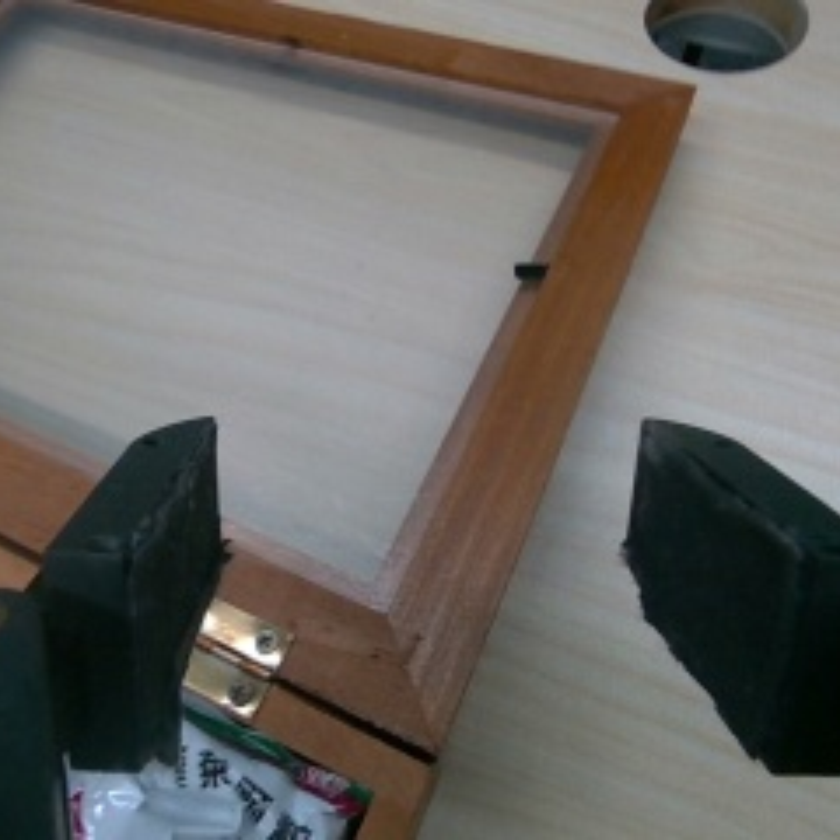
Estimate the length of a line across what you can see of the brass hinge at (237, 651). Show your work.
True size ~ 1.5 cm
Opposite edges: (213, 700), (254, 618)
Apparent size = sqrt((254 - 213)**2 + (700 - 618)**2) = 92 px
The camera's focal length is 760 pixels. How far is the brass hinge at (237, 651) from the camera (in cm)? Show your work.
Depth = focal length * true size / apparent size = 760 * 1.5 / 92 = 12.4 cm
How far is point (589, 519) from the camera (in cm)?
18.6
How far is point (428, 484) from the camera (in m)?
0.15
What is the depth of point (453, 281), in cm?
21.8
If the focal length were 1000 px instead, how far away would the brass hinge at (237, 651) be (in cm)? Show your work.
Depth = focal length * true size / apparent size = 1000 * 1.5 / 92 = 16.3 cm
